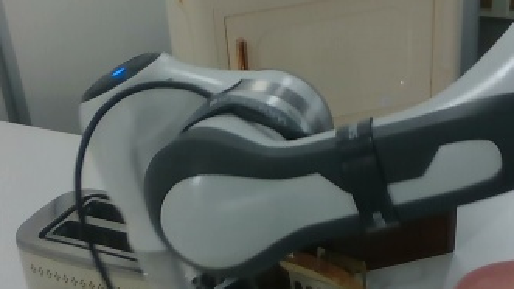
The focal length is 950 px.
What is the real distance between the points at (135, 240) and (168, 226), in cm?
13.8
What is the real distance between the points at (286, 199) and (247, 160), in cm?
3.3
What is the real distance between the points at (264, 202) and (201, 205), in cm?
3.9
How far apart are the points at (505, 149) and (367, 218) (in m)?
0.09
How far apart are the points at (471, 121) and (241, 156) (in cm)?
13.6
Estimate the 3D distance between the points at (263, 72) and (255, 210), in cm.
14.5
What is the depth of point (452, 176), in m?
0.55
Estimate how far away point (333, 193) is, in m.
0.56
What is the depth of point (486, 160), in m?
0.54
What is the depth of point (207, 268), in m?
0.60
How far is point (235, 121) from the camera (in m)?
0.61
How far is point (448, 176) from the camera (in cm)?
54.9
